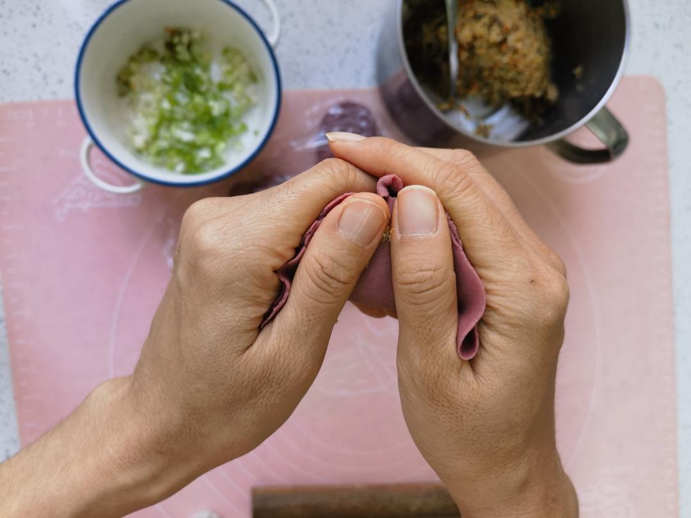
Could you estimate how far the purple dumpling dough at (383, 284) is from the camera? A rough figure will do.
About 30 cm
